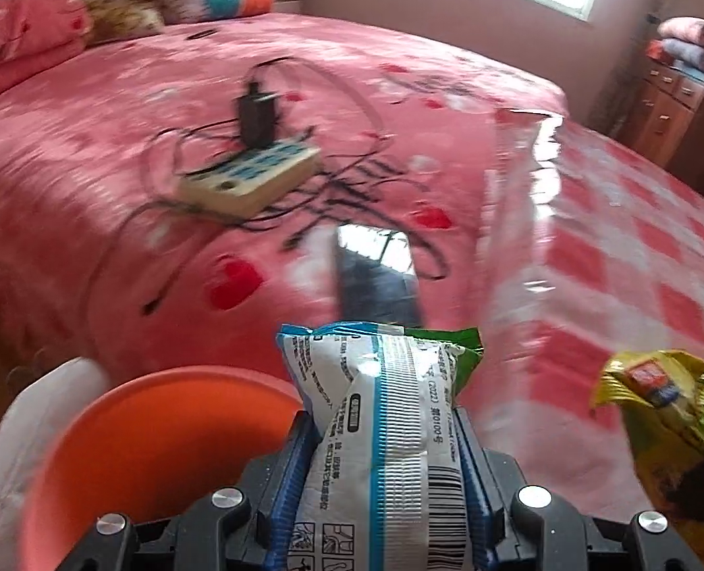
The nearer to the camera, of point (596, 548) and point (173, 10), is point (596, 548).
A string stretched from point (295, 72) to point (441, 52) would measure 32.2 inches.
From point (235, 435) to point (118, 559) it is 8.4 inches.
